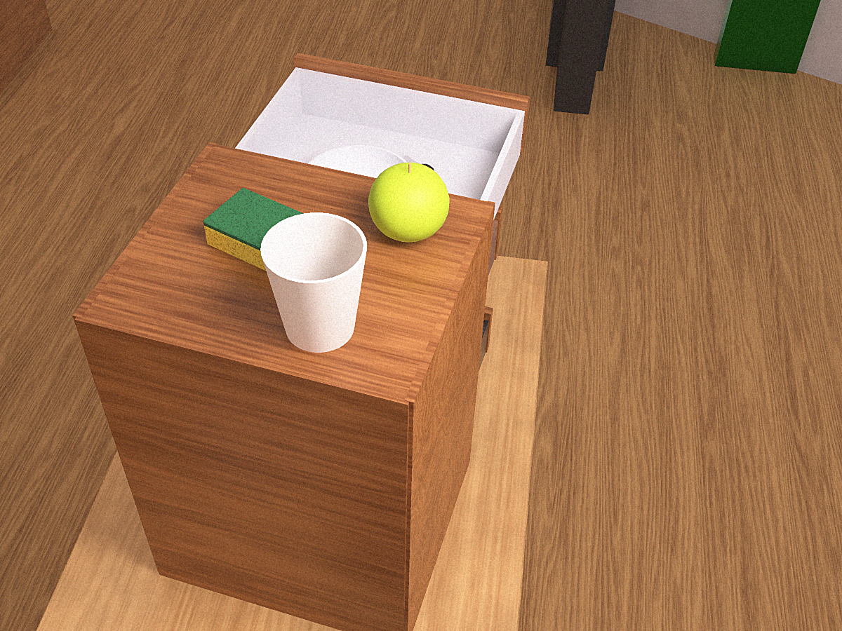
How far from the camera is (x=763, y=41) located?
11.198 ft

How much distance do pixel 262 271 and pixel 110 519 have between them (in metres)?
0.518

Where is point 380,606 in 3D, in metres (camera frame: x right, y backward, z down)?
(-0.045, -1.098, 0.327)

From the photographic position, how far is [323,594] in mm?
1120

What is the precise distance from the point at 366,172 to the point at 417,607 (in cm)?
52.4

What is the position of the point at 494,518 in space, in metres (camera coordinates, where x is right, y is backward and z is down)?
(0.097, -1.287, 0.268)

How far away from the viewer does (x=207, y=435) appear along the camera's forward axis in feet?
3.146

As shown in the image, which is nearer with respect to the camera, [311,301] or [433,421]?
[311,301]

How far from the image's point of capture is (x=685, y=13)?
362.0 centimetres

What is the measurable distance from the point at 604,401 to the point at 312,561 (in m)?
1.454

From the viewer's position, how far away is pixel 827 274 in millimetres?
2752

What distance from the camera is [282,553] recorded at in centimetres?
108.2

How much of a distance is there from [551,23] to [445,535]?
2.500 m

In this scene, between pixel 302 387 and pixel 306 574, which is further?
pixel 306 574

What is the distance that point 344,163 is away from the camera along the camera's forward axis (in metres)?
1.171

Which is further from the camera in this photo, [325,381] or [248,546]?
[248,546]

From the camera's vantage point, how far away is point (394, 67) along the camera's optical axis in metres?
3.458
